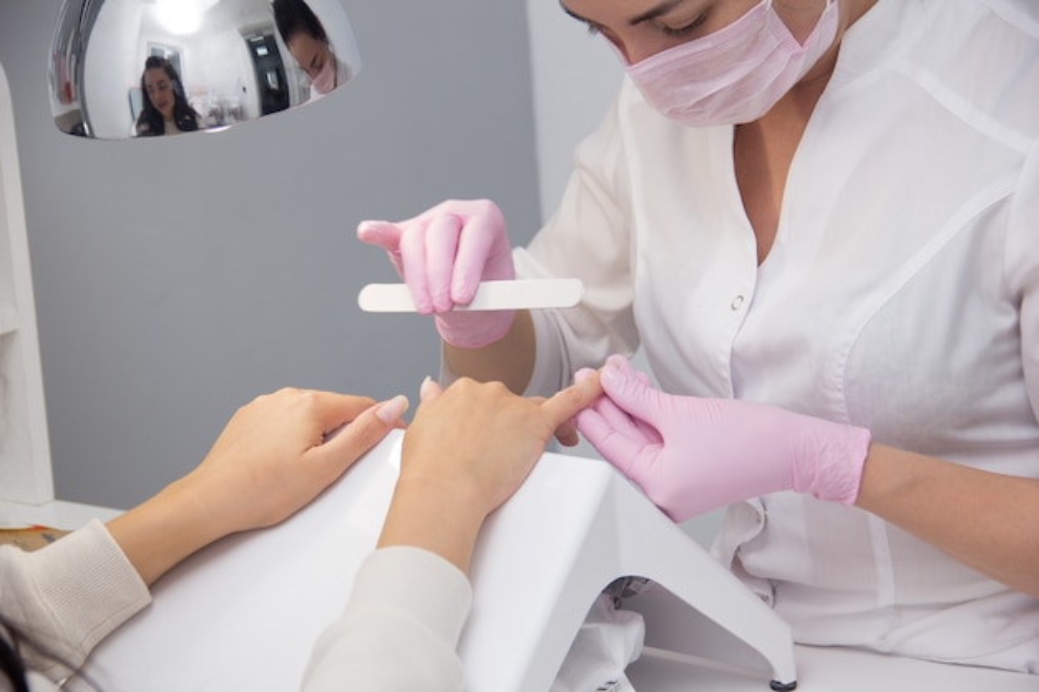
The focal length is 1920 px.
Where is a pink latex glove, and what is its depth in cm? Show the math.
Position in the image: (716, 445)
Edge pixels: (576, 422), (862, 468)
Span in pixels = √((862 - 576)² + (468 - 422)²) = 290 px
Physical span ≈ 21.2 cm
Depth = focal length × physical span / span in pixels = 1920 × 21.2 / 290 = 140.4 cm
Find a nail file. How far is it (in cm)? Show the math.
Position in the image: (483, 296)
Edge pixels: (357, 299), (583, 292)
Span in pixels = √((583 - 357)² + (299 - 292)²) = 226 px
Physical span ≈ 17.1 cm
Depth = focal length × physical span / span in pixels = 1920 × 17.1 / 226 = 145.3 cm
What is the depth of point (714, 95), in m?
1.498
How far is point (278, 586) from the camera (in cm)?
131.2
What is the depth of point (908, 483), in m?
1.386
